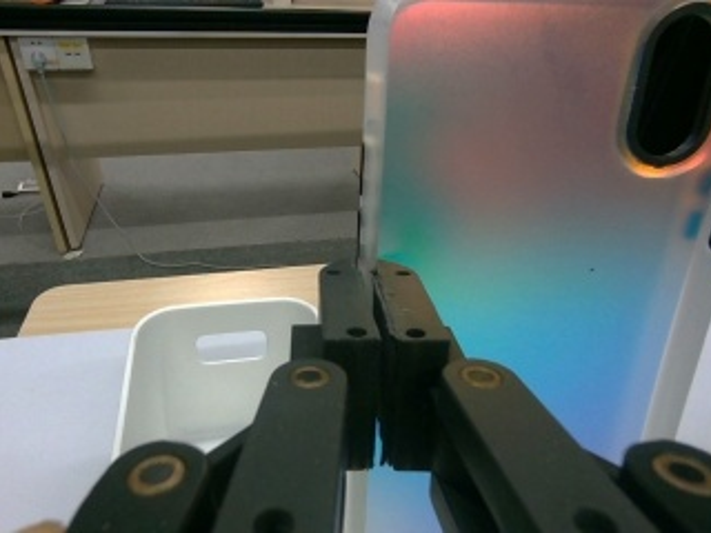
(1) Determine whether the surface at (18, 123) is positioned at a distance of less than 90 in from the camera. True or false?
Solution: true
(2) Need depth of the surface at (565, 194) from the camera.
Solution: The surface at (565, 194) appears at a camera distance of 13.5 cm.
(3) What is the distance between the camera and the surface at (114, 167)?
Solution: Along the camera's viewing axis, the surface at (114, 167) is 225.6 cm out.
